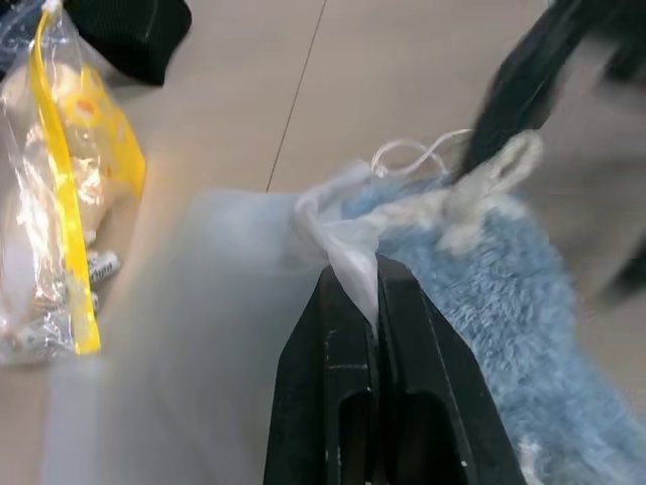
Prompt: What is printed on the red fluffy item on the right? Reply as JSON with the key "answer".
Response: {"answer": "The fluffy item on the right is light blue, not red, and no print can be seen on it."}

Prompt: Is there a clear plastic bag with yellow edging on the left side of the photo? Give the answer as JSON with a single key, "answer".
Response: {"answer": "yes"}

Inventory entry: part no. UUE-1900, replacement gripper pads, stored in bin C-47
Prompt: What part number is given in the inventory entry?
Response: UUE-1900

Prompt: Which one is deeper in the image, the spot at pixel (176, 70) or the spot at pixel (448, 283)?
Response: spot at pixel (176, 70)

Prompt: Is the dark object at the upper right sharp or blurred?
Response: Blurred, likely by motion

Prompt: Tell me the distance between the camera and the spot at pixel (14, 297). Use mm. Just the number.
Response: 197

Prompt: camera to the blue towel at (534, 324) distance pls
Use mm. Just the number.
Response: 94

